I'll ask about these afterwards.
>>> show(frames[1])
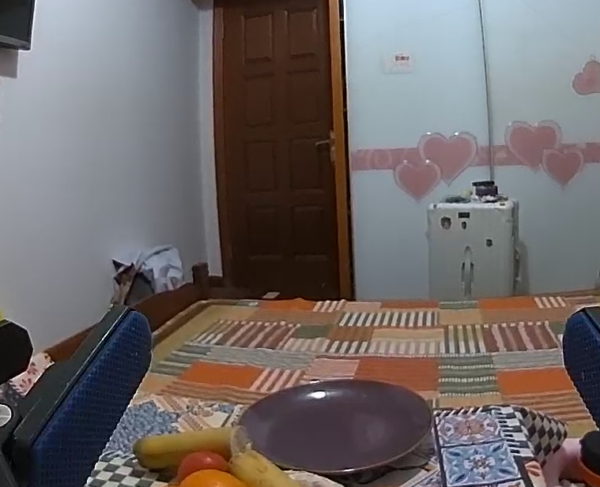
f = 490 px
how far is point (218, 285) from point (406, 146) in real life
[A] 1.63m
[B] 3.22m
[A]
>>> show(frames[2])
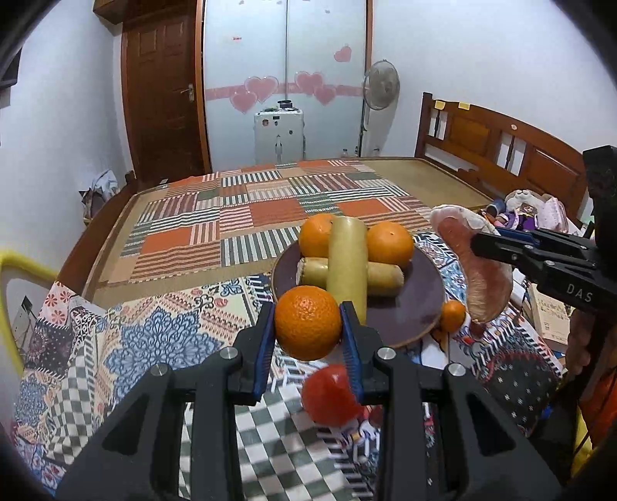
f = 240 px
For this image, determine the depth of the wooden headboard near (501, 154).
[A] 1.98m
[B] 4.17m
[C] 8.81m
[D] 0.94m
[D]
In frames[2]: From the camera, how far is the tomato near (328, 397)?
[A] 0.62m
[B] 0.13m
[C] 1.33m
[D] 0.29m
[B]
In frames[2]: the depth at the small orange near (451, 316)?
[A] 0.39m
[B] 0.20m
[B]
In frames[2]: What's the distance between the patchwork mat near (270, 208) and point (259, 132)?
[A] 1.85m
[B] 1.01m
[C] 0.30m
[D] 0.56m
[B]
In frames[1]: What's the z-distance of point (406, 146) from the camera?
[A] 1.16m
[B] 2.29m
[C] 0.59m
[B]
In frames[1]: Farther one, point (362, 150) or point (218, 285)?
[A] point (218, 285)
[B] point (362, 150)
[A]
